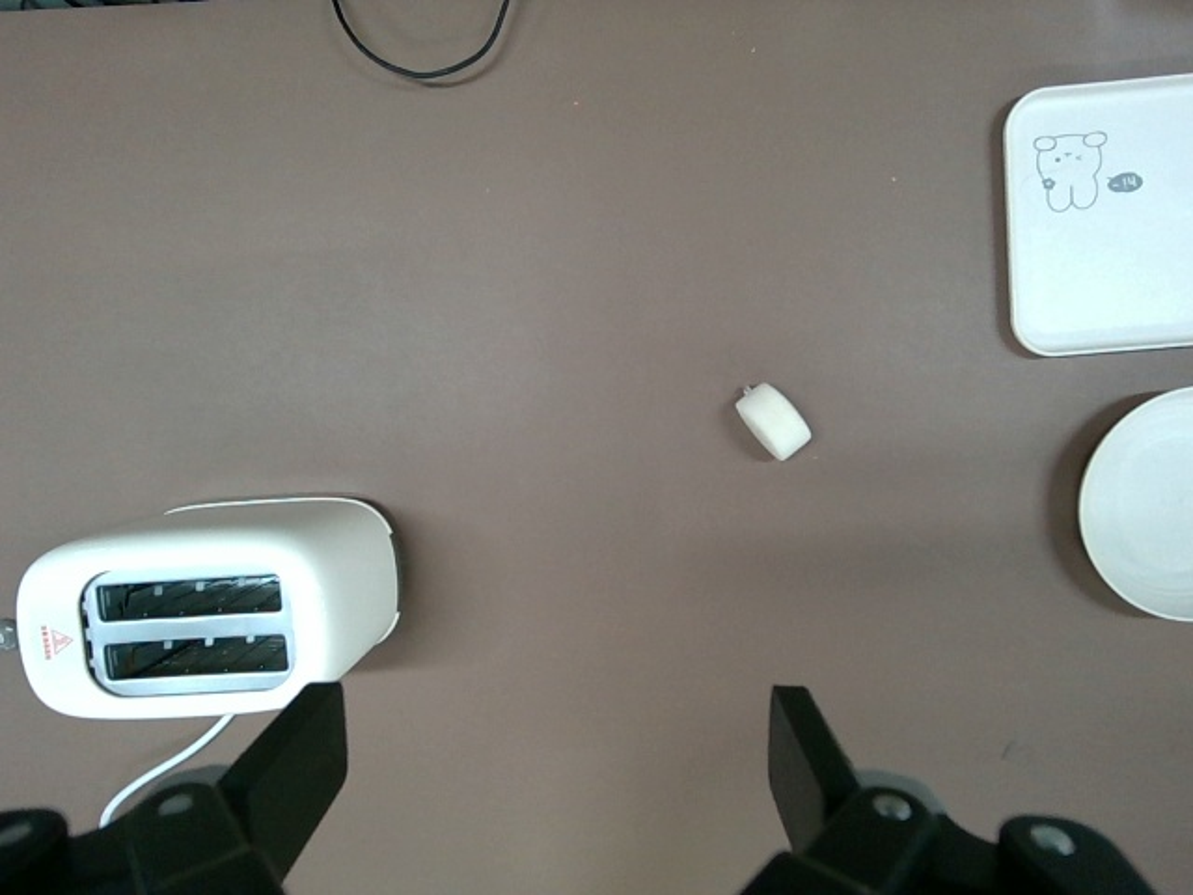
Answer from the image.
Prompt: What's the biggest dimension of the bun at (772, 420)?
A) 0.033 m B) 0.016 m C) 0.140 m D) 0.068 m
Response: D) 0.068 m

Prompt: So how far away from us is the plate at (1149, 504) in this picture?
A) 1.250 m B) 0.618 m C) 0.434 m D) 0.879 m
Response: B) 0.618 m

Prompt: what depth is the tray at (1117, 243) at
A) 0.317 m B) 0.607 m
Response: B) 0.607 m

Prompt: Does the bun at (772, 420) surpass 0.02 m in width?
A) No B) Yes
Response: B) Yes

